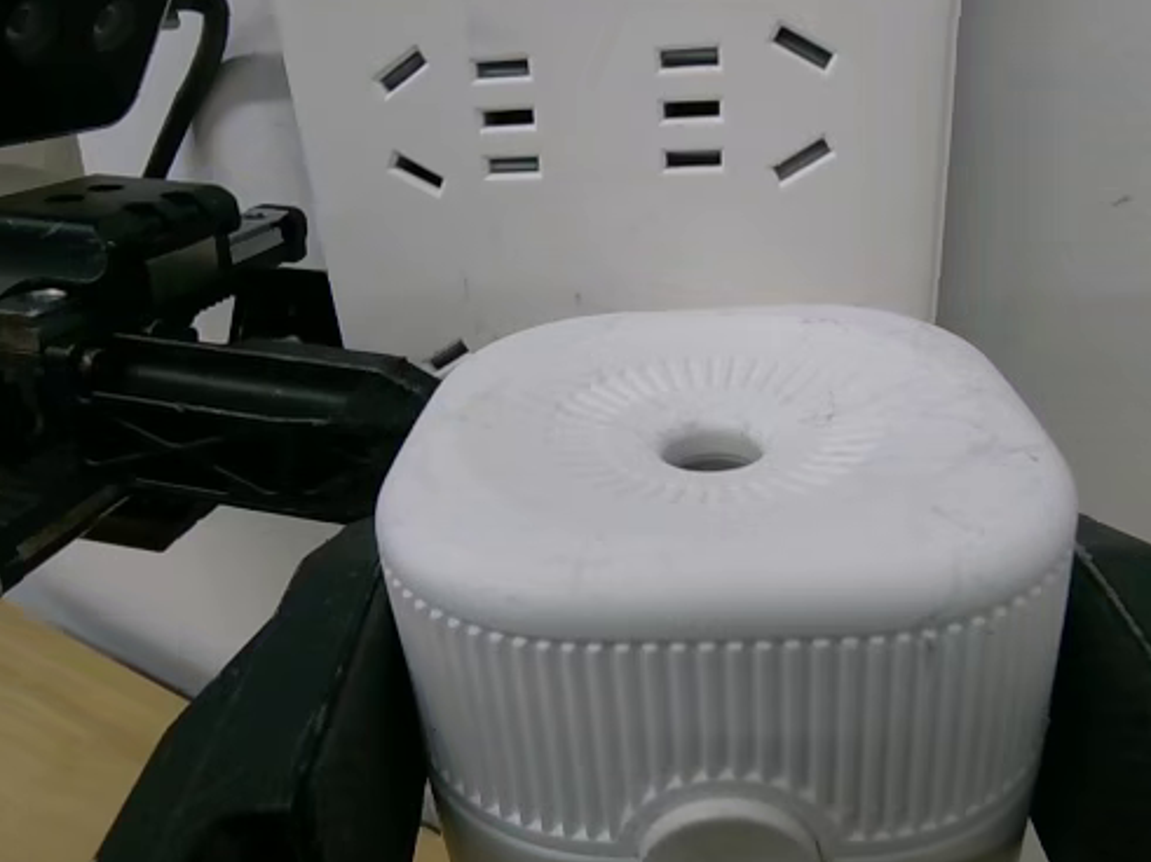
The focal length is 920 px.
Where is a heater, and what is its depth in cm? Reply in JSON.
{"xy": [723, 640], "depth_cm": 6.1}
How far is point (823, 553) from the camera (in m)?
0.062
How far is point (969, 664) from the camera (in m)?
0.063
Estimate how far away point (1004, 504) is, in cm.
6.7
